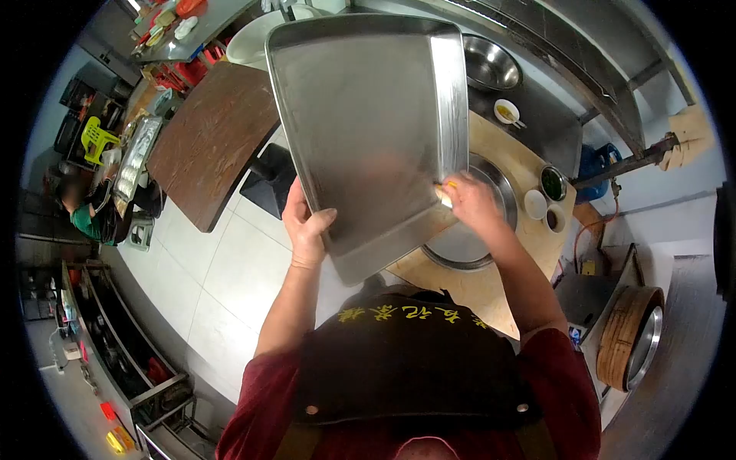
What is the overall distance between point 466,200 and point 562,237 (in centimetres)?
70.4

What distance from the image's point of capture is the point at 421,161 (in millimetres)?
449

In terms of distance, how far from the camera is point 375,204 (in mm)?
436

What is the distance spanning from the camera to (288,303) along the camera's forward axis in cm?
32.6

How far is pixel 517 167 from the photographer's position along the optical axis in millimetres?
752

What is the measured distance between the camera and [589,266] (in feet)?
4.129

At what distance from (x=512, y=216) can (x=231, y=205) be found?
1565mm

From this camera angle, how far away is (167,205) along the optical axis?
132.0 cm

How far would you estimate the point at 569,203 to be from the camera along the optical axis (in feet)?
2.326

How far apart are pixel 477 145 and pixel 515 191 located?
22.2cm

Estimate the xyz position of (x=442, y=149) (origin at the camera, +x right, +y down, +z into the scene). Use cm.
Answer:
(13.8, -18.6, 43.8)

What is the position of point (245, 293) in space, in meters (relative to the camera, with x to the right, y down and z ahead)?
(-0.803, 0.327, 1.281)

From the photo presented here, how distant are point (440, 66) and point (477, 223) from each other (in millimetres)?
288

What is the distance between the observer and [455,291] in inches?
29.55

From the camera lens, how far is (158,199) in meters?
1.314

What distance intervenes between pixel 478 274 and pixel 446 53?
0.667 metres

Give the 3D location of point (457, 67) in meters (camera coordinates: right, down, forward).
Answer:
(0.142, -0.298, 0.305)
